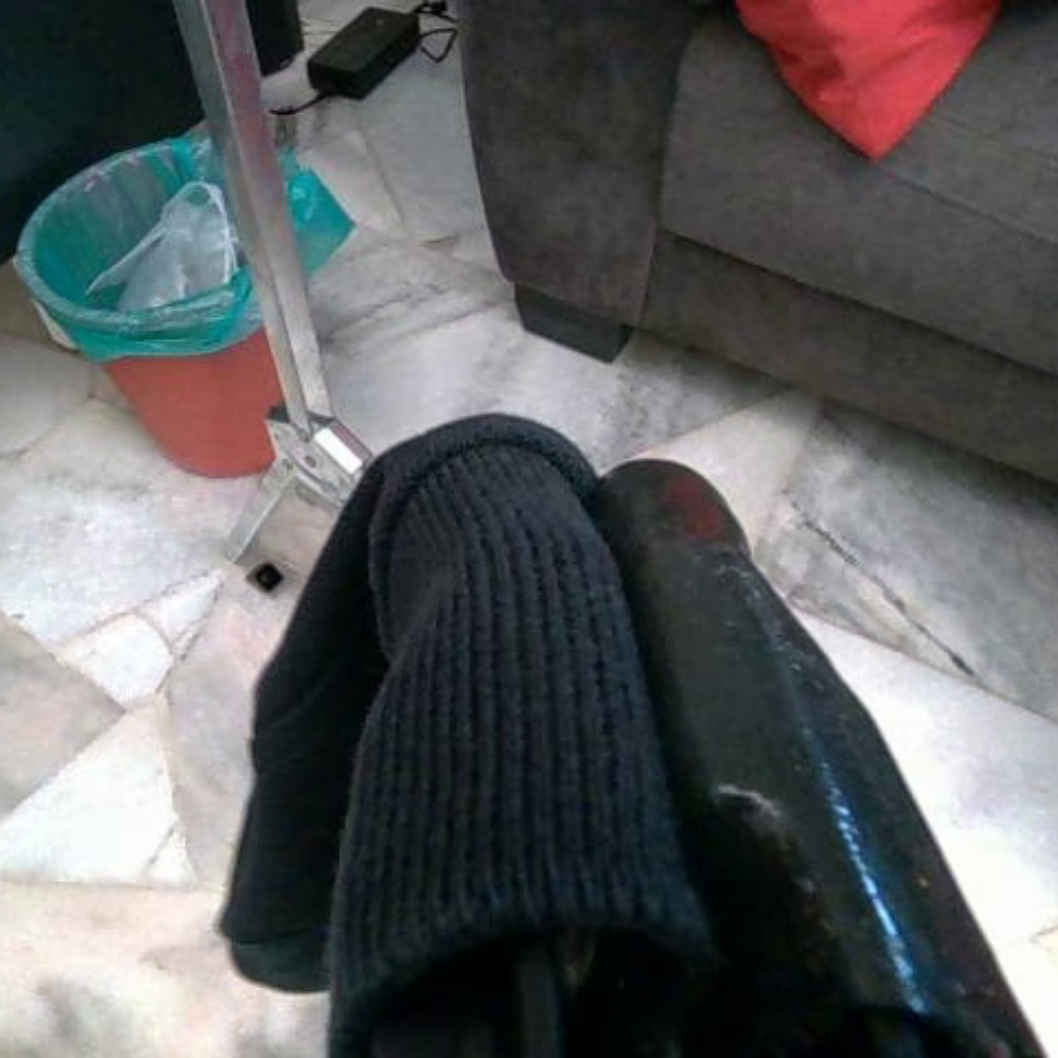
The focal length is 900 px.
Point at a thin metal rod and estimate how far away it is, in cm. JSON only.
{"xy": [292, 353], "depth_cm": 52.2}
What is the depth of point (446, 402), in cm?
103.0
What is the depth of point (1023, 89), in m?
0.59
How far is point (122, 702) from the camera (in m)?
0.83
